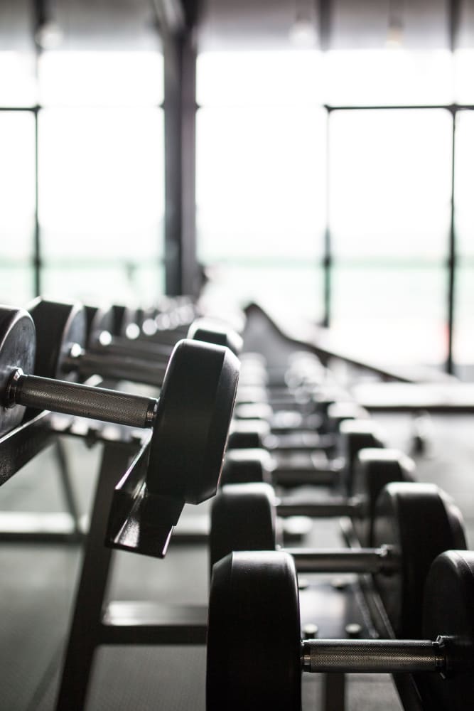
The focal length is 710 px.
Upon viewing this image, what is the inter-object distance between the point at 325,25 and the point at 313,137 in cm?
80

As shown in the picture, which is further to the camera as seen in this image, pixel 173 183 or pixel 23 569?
pixel 173 183

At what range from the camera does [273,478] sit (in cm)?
166

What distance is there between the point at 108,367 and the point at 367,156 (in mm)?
4362

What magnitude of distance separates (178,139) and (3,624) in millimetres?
4024

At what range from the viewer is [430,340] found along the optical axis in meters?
5.75

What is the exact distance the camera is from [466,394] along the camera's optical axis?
110 inches

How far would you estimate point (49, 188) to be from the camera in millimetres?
4738

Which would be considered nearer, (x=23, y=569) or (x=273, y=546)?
(x=273, y=546)

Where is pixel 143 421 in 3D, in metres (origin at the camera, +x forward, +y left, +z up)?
(0.65, 0.09, -0.06)

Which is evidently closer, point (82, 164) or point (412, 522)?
point (412, 522)

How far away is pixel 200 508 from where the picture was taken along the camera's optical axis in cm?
257

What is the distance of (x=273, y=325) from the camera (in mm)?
3123

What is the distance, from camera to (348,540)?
56.6 inches

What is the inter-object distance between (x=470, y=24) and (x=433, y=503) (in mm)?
4931

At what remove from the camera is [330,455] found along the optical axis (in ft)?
6.72

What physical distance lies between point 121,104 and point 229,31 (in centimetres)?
103

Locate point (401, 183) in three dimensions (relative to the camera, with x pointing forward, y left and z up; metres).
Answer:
(5.18, -1.21, 1.26)

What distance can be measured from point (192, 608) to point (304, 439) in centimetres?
127

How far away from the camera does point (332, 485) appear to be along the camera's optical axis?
1721mm

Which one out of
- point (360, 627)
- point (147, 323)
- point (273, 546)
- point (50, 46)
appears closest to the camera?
point (273, 546)

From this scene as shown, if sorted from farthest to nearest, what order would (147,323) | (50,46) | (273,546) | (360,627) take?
(50,46)
(147,323)
(360,627)
(273,546)

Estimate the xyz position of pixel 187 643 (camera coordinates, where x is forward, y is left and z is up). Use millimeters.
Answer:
(1107, 78, -452)
